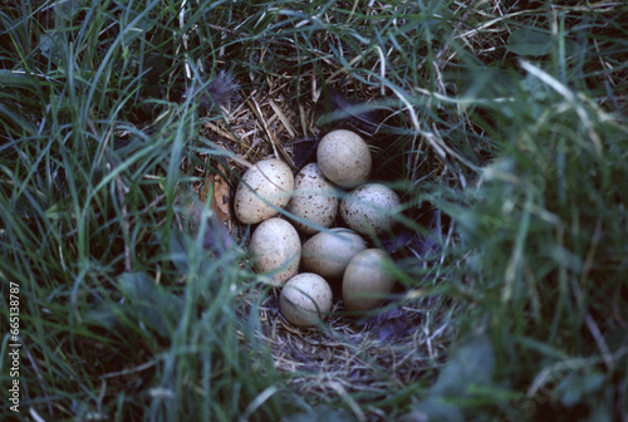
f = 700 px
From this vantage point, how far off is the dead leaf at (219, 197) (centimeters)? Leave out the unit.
38.9

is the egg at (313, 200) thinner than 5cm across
yes

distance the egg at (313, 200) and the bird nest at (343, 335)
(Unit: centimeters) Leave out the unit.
8.0

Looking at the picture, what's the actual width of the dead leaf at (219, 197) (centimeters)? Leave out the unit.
1.7

